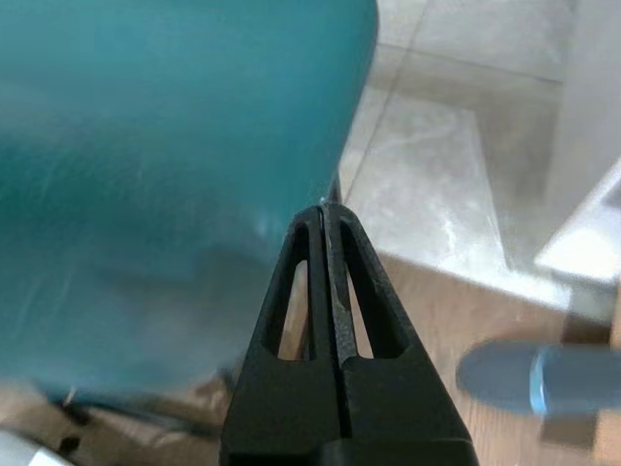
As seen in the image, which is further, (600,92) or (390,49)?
(390,49)

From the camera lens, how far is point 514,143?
1.107 metres

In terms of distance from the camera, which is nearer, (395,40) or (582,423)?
(582,423)

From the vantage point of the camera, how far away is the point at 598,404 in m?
0.647

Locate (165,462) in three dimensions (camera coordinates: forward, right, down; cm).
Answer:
(75.9, -23.9, 37.7)

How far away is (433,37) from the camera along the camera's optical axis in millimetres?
1308

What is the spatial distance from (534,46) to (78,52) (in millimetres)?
1264

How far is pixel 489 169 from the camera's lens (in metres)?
1.067

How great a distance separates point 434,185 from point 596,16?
0.508 m

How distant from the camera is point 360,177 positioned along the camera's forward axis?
3.490 ft

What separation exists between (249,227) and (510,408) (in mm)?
632

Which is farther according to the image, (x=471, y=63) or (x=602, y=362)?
(x=471, y=63)

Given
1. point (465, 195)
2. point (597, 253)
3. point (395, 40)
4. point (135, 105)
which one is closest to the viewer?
point (135, 105)

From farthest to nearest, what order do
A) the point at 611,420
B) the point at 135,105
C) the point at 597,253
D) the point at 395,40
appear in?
the point at 395,40 → the point at 597,253 → the point at 611,420 → the point at 135,105

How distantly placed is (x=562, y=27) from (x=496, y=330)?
928 mm

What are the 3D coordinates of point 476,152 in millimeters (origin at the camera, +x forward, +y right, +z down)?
(1097, 376, -185)

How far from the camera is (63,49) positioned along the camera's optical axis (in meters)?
0.337

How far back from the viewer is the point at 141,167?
11.00 inches

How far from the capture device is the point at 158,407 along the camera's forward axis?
0.782 meters

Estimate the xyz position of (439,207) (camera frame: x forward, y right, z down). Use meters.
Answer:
(1.017, 0.271, -0.054)

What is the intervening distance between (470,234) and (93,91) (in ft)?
2.684

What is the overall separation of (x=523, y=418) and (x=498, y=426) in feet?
0.148

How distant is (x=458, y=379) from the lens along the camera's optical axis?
81.9cm
